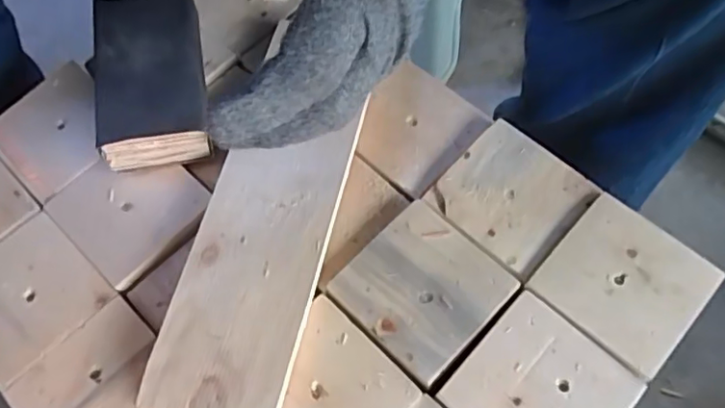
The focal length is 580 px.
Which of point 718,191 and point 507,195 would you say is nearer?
point 507,195

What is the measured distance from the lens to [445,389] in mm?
352

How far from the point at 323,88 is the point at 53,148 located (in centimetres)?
29.8

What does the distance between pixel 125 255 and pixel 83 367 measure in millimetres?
77

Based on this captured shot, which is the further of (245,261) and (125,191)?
(125,191)

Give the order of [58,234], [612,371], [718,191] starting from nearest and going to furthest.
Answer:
[612,371] → [58,234] → [718,191]

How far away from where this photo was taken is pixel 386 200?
415 mm

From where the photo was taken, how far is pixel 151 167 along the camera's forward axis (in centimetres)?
41.9

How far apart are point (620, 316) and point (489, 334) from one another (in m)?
0.081

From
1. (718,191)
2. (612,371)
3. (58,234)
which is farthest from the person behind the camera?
(718,191)

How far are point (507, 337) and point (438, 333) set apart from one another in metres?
0.043

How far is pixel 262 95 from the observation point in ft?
0.744

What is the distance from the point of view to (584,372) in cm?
35.4

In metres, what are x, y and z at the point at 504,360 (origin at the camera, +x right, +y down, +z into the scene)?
(0.087, 0.095, 0.357)

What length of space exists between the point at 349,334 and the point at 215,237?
0.354 feet

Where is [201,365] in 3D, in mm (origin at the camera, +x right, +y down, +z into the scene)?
(-96, 96, 343)

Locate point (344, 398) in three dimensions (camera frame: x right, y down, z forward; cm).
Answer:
(-1.1, 11.9, 35.3)

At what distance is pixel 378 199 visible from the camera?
41.6cm

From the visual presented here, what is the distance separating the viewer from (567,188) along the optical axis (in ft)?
1.354

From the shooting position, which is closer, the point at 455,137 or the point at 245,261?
the point at 245,261

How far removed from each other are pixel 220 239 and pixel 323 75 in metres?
0.188

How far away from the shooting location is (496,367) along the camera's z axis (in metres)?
0.355

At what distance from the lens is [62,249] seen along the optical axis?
398mm
